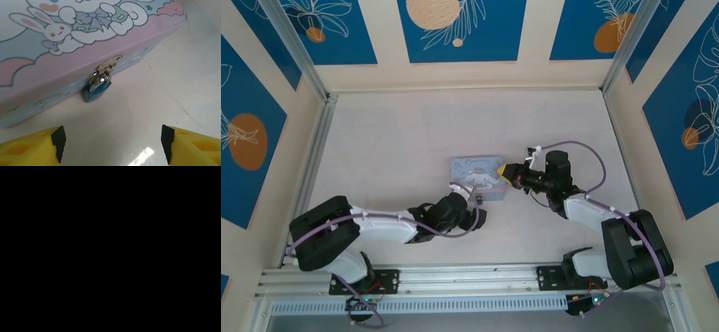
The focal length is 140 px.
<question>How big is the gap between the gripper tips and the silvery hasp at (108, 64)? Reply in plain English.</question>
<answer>Straight-line range from the fingertips to the silvery hasp at (108, 64): 4.8 cm.</answer>
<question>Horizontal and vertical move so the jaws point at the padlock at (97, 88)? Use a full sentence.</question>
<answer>The in-plane displacement between the gripper axis and the padlock at (97, 88) amounts to 1.3 cm left and 1.6 cm up.</answer>
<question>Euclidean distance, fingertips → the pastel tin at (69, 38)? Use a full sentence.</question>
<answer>Distance from the claw tips to the pastel tin at (69, 38) is estimated at 6.6 cm.</answer>
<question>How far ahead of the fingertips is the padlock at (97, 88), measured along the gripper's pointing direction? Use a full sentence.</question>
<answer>The approach-axis offset between the TCP and the padlock at (97, 88) is 3.6 cm.</answer>
